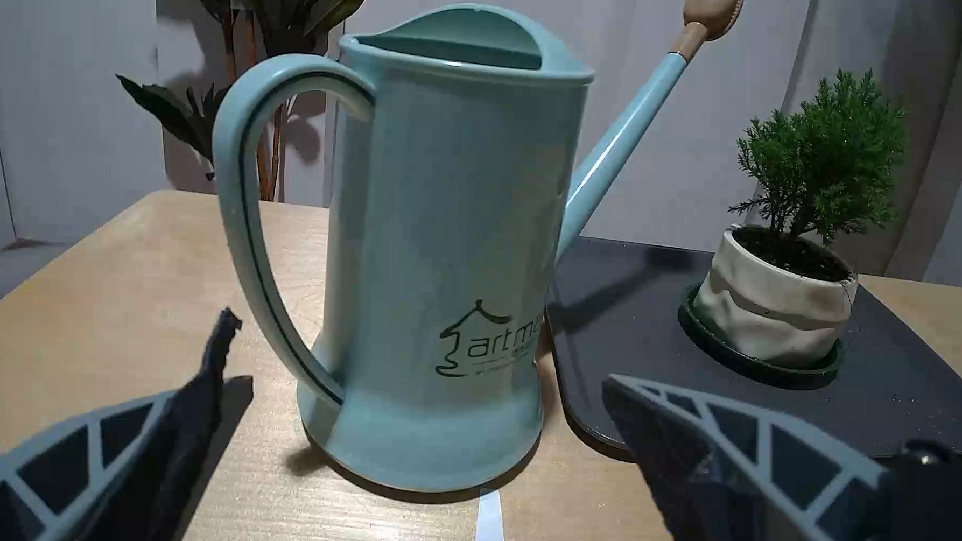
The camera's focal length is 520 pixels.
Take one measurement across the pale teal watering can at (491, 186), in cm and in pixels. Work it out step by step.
Actual size ≈ 23.4 cm
Opposite edges: (468, 3), (527, 458)
Size in pixels = √((527 - 468)² + (458 - 3)²) = 459 px
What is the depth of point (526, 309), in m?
0.247
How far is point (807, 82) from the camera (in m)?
1.590
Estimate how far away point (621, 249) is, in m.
0.547
